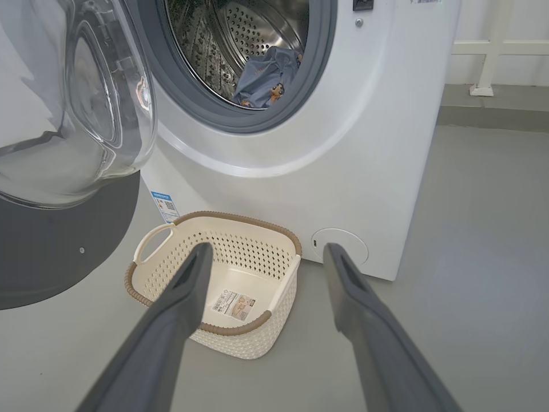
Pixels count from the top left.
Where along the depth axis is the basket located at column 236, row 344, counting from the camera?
~14.8 inches
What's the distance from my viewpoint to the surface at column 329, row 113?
~15.1 inches
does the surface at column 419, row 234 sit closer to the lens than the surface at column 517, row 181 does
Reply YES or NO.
YES
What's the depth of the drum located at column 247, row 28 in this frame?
~25.6 inches
